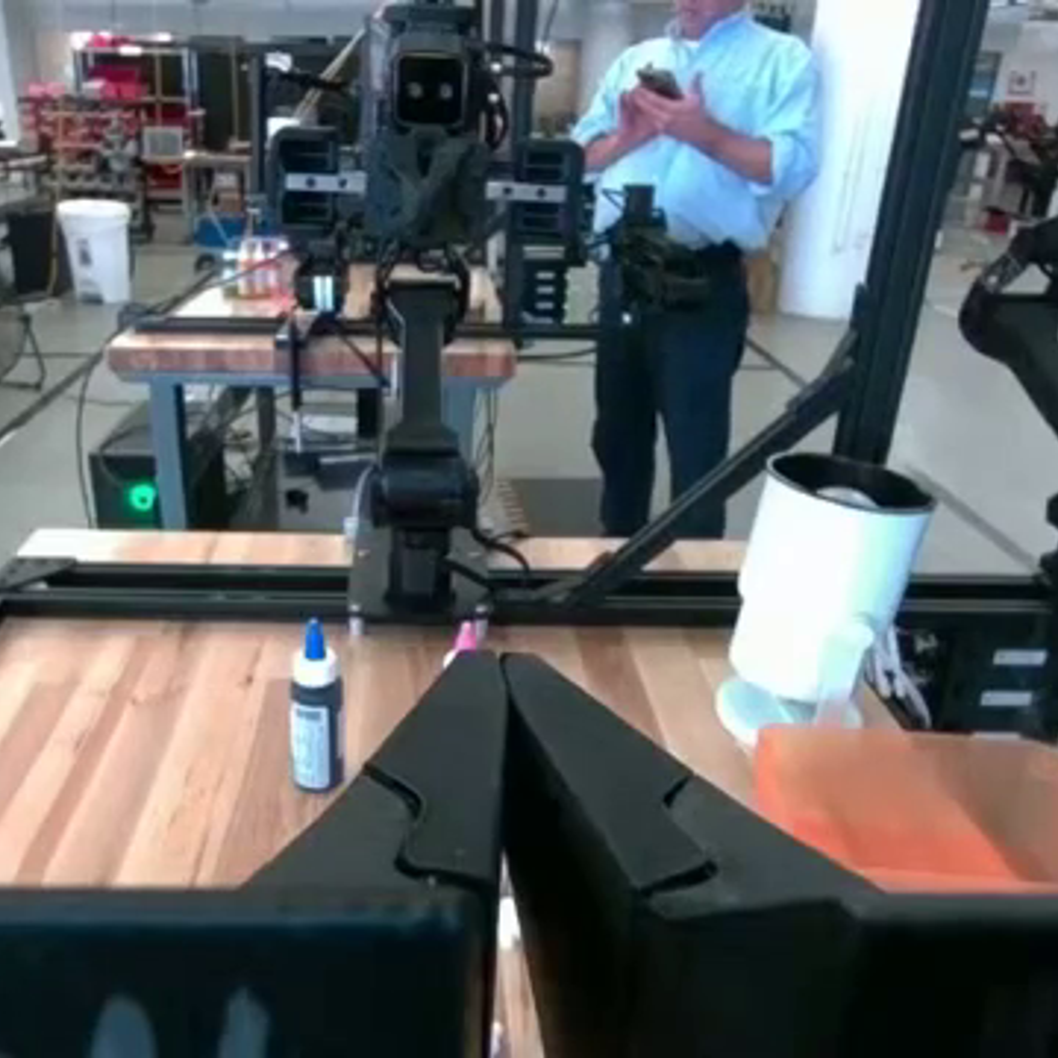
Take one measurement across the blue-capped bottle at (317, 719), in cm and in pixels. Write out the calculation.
True size ~ 11.2 cm
Opposite edges: (317, 621), (317, 792)
Apparent size = 792 - 621 = 171 px
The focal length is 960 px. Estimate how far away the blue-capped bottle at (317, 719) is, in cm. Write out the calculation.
Depth = focal length * true size / apparent size = 960 * 11.2 / 171 = 62.9 cm
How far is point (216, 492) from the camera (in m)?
2.224
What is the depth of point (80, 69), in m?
4.946
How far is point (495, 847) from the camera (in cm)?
6.5
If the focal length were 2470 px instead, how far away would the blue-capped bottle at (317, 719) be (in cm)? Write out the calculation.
Depth = focal length * true size / apparent size = 2470 * 11.2 / 171 = 161.8 cm
